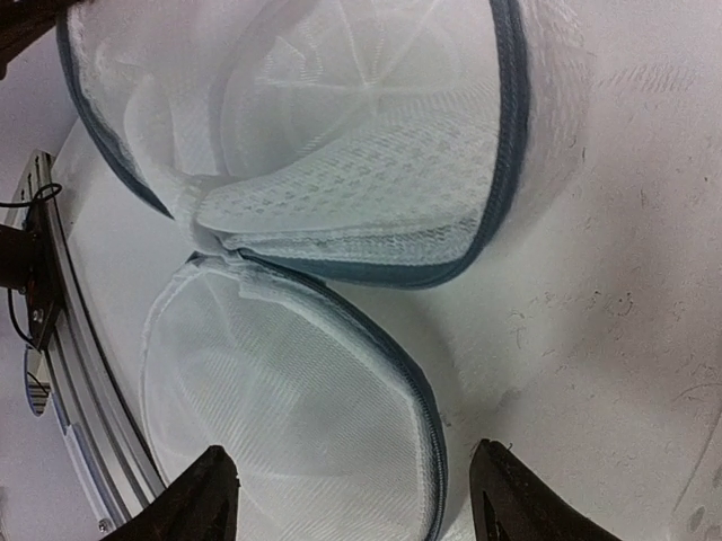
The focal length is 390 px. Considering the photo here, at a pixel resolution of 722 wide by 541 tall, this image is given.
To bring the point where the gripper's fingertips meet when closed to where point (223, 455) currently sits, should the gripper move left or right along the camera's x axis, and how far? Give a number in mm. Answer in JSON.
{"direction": "left", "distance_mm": 35}

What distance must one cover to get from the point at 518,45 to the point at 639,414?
15.8cm

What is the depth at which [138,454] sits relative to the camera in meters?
0.196

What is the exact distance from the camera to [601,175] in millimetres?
120

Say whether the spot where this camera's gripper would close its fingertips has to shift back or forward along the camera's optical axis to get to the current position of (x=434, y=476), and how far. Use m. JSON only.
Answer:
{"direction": "forward", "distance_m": 0.025}

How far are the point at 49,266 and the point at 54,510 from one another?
24.3 centimetres

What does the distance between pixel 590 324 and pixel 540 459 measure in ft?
0.161

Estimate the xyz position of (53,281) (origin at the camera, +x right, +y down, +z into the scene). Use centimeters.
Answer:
(-27.1, 0.9, 27.9)

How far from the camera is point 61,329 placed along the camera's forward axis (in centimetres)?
26.8

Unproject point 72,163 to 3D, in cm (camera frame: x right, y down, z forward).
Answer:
(-32.9, -12.6, 36.2)

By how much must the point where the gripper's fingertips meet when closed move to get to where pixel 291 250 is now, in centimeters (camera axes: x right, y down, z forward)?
(-1.8, -5.7, 1.6)

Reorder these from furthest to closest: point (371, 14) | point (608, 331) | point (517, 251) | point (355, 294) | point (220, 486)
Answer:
point (371, 14) > point (355, 294) > point (517, 251) > point (608, 331) > point (220, 486)

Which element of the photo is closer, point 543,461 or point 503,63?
point 543,461

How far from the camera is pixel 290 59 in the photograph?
0.663ft

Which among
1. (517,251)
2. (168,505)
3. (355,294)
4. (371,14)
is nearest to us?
(168,505)

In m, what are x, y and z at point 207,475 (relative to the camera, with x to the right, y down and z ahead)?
(-0.034, 0.048, 0.078)

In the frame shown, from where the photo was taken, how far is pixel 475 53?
15.3cm

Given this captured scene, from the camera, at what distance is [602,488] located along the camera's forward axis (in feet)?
0.323

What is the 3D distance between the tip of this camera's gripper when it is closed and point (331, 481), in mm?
52

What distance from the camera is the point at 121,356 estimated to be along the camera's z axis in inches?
9.07

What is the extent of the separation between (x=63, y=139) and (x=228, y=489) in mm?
545

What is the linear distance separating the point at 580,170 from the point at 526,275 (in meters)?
0.045

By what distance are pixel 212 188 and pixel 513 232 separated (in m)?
0.103

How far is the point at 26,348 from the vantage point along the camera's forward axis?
30.5 cm

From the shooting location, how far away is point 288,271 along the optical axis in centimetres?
12.3

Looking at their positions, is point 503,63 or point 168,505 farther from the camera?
point 503,63
